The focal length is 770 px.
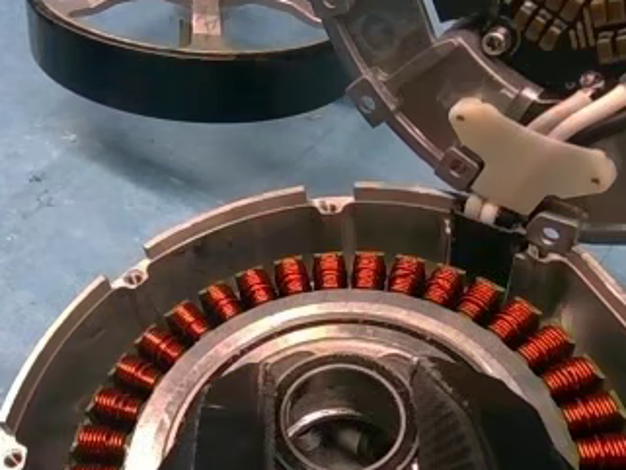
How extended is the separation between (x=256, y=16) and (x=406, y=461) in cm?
16.6

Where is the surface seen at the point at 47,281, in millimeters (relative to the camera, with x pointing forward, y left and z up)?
(174, 61, -11)

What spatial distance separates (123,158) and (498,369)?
12.3cm

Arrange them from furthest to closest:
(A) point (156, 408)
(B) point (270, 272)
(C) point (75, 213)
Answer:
(C) point (75, 213), (B) point (270, 272), (A) point (156, 408)

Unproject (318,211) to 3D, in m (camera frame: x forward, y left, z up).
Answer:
(0.131, -0.001, 0.004)

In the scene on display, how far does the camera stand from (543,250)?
121mm

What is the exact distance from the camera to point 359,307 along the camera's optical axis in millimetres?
120

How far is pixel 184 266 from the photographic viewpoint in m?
0.127

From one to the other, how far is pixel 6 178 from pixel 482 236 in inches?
5.17

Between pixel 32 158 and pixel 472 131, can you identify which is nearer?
pixel 472 131

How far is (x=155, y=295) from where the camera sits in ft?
0.407

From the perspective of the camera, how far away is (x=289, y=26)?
231 millimetres

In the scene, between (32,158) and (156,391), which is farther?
(32,158)

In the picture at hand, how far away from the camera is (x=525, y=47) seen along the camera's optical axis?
0.373 ft

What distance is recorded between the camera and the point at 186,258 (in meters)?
0.127

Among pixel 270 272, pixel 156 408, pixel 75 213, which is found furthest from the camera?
pixel 75 213

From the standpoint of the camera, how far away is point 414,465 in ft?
0.338

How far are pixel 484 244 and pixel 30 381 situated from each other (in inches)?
2.87

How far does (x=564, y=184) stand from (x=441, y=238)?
23 mm

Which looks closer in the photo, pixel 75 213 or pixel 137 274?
pixel 137 274

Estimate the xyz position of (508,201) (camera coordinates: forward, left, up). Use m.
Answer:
(0.121, -0.030, 0.005)

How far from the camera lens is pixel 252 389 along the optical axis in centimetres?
9.0

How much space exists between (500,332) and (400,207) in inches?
1.06
